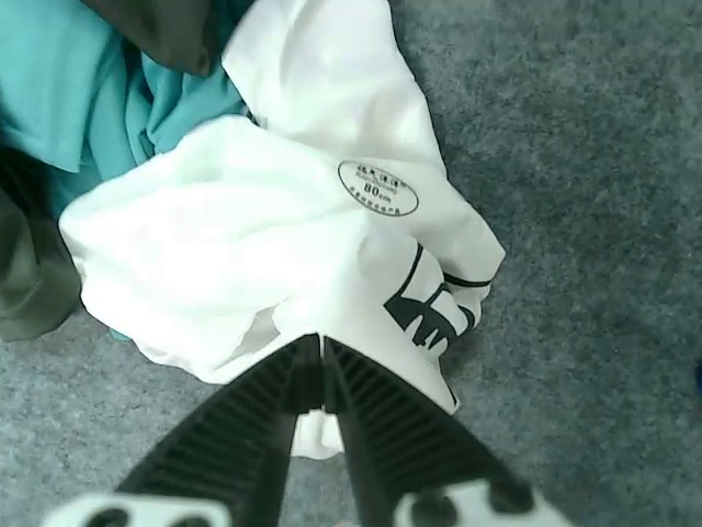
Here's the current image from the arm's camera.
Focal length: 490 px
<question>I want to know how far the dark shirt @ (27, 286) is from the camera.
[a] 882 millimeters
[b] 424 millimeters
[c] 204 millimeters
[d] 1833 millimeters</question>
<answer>c</answer>
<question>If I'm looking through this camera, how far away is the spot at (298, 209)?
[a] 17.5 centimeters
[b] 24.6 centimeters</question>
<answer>a</answer>
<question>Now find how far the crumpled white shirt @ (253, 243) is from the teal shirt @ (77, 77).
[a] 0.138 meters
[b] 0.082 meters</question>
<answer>b</answer>
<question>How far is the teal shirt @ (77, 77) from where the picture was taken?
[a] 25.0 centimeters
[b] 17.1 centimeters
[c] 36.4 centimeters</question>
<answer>b</answer>
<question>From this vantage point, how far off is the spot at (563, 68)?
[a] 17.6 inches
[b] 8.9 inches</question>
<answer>b</answer>
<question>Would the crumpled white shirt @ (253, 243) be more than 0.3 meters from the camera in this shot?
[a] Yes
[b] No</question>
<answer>b</answer>
